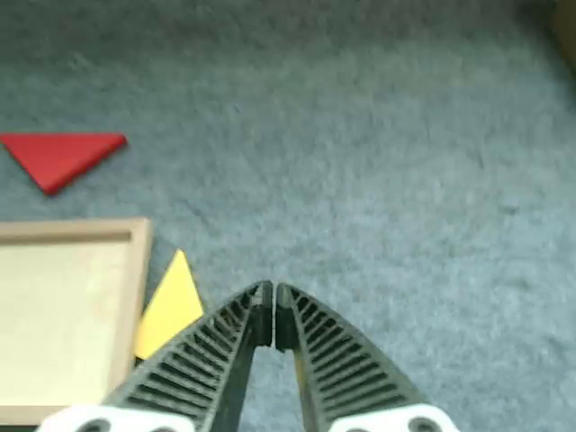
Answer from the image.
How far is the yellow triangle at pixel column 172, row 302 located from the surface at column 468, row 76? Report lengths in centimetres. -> about 28.8 centimetres
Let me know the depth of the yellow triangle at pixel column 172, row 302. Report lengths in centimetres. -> about 25.5 centimetres
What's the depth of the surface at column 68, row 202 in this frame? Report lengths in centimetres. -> about 28.8 centimetres
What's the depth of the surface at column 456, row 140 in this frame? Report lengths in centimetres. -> about 30.7 centimetres
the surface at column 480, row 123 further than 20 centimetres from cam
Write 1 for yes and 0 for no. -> 1
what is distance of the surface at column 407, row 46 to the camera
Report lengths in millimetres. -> about 352 millimetres
